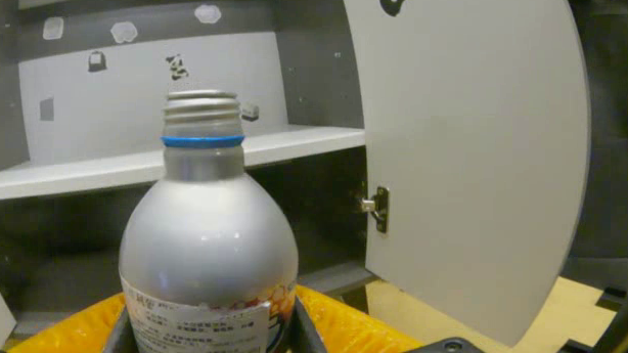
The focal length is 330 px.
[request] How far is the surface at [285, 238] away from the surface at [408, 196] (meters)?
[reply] around 0.236 metres
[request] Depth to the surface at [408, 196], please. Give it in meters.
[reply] around 0.314 metres
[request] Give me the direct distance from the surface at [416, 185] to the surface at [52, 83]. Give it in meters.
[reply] around 0.563 metres
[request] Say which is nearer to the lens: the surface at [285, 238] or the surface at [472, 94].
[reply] the surface at [285, 238]
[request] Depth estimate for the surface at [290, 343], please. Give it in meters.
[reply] around 0.117 metres
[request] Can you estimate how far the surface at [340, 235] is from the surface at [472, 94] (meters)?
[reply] around 0.282 metres
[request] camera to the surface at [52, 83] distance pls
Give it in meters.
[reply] around 0.393 metres
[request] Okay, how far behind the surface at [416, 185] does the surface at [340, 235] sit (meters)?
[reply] around 0.142 metres
